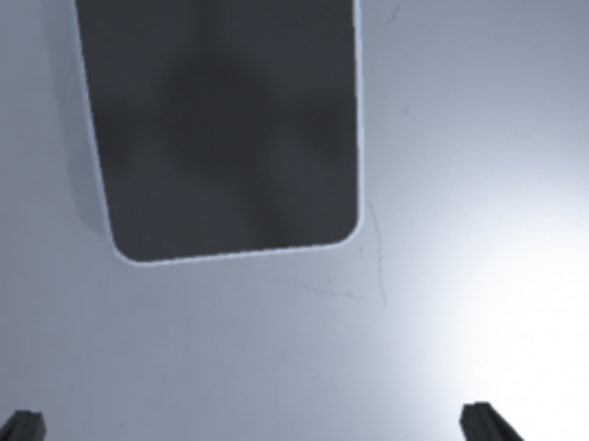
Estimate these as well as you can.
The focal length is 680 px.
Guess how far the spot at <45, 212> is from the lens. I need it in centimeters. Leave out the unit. 19
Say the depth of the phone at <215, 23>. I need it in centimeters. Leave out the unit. 17
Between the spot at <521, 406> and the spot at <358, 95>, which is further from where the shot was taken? spot at <521, 406>
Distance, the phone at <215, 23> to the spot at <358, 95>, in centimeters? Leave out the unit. 4
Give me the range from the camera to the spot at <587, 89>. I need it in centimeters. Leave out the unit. 20
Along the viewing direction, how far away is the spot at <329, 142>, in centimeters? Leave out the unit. 19
